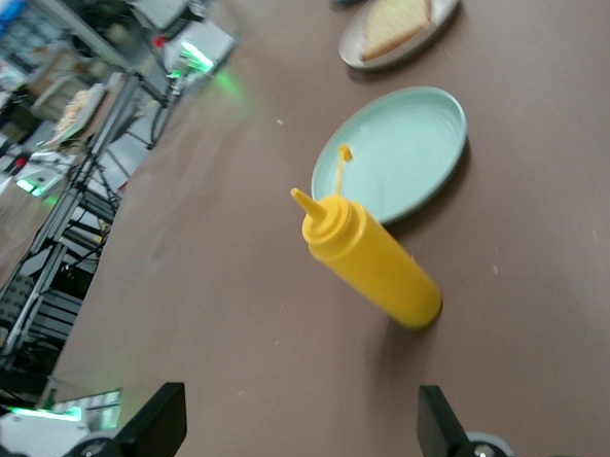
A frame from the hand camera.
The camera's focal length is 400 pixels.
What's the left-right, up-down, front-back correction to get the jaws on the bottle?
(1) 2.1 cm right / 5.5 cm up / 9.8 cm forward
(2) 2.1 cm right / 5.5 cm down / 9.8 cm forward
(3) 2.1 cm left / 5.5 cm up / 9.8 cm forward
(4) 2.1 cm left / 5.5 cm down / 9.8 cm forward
(1) 2.1 cm right / 5.5 cm up / 9.8 cm forward
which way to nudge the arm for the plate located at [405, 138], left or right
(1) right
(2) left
(1) right
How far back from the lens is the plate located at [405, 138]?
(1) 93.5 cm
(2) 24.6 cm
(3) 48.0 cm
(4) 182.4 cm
(3) 48.0 cm
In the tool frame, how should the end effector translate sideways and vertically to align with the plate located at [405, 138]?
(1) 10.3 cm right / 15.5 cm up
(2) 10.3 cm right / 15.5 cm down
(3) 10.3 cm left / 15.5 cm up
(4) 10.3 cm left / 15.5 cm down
(1) 10.3 cm right / 15.5 cm up
